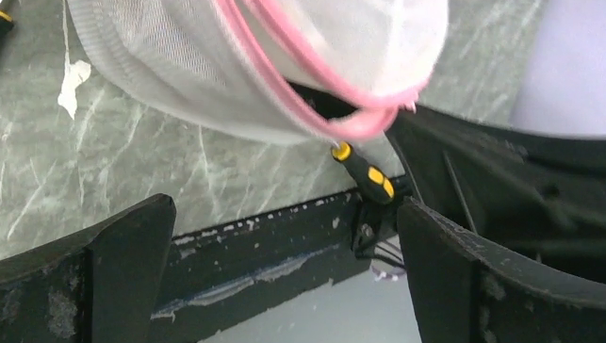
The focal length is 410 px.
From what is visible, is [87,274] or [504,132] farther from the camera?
[504,132]

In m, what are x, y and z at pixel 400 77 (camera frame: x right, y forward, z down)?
(0.041, 0.171, -0.040)

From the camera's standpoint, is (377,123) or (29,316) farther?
(377,123)

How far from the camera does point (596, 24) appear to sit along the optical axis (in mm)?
565

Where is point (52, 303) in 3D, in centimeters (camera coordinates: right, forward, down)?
(-4.8, 7.8, 2.5)

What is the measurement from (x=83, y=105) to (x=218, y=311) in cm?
22.2

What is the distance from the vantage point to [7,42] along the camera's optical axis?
0.200 metres

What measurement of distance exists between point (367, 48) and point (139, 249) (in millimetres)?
106

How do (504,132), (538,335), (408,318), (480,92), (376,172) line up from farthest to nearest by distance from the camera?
1. (408,318)
2. (480,92)
3. (376,172)
4. (504,132)
5. (538,335)

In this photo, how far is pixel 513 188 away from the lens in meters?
0.179

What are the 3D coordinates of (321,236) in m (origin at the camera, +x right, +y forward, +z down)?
(0.020, 0.433, 0.069)

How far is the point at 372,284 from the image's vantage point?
1.794ft

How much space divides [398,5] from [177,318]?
303mm

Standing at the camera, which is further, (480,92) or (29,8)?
(480,92)

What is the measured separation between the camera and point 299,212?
395 mm

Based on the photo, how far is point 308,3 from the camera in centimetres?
13.4

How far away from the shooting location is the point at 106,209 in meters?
0.271

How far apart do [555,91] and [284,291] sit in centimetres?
51.7

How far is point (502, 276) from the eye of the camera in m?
0.077

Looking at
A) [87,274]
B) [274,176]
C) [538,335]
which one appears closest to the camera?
[538,335]

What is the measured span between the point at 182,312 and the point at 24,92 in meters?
0.213

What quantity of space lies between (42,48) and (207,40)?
0.429 ft

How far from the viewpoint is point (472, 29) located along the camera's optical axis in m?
0.462
